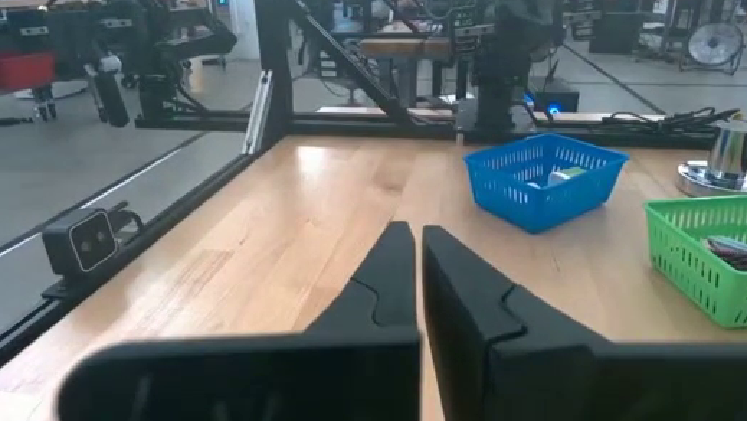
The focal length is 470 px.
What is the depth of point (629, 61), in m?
4.015
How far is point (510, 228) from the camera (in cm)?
48.4
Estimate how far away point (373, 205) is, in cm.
54.2
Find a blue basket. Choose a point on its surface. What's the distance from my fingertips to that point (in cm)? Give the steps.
Where the fingertips would meet: at (435, 250), depth ≈ 10.9 cm
Blue basket: at (576, 198), depth ≈ 48.3 cm
Ahead = object depth − fingertip depth = 48.3 − 10.9 = 37.4 cm
Right of the fingertips ≈ 18.3 cm
Down from the fingertips ≈ 0.9 cm
Straight-line distance = √(ahead² + right² + down²) = √(37.4² + 18.3² + 0.9²) = 41.6 cm
